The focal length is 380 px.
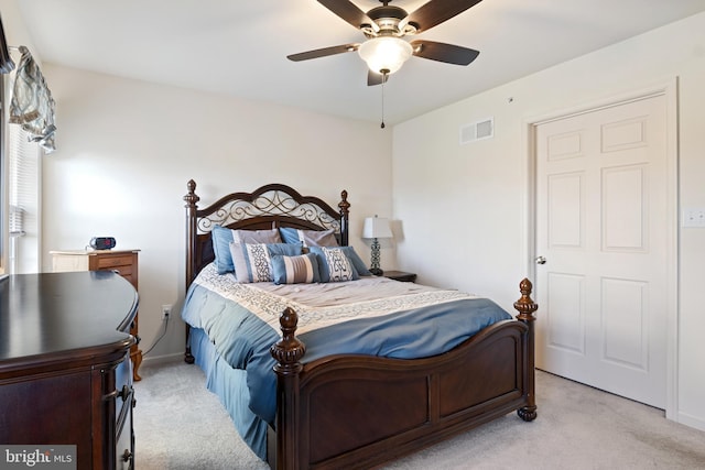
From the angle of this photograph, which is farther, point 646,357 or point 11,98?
point 646,357

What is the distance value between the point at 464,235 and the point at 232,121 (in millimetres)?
2606

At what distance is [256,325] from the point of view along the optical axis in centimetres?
195

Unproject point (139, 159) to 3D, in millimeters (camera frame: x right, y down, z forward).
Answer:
(-1880, -670, 3365)

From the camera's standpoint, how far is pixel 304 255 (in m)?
3.17

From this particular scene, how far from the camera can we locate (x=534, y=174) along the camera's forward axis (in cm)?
335

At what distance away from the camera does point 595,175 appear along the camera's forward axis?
2934mm

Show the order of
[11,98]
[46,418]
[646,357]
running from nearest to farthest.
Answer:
1. [46,418]
2. [11,98]
3. [646,357]

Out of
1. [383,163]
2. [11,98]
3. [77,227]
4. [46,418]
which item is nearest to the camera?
[46,418]

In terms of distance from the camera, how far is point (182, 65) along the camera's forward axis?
3.07 metres

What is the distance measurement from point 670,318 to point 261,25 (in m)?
3.26

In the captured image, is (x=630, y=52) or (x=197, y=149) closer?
(x=630, y=52)

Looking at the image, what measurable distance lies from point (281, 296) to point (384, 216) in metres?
2.53

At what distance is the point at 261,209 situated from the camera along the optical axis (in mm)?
3953

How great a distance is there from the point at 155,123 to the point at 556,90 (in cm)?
346

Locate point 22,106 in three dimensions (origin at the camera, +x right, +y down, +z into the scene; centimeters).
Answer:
(-179, -70, 207)

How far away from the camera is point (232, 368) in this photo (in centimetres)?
201

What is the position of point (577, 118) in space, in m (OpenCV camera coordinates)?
(1.79, -0.93, 3.03)

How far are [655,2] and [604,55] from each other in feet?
1.91

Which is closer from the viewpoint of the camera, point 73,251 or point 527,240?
point 73,251

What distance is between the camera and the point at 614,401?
2707 millimetres

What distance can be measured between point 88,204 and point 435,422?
3.12 metres

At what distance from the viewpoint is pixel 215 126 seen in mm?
3707
